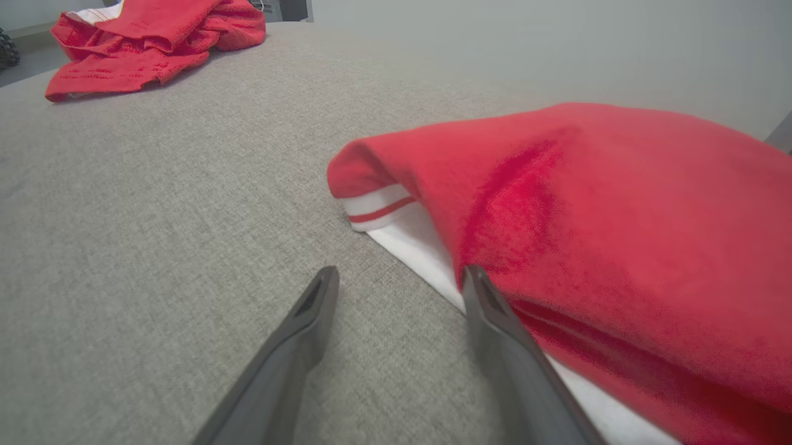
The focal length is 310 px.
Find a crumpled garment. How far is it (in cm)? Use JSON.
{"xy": [155, 37], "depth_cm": 23.3}
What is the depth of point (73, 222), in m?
0.136
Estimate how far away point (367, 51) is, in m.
0.298
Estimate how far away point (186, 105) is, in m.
0.206
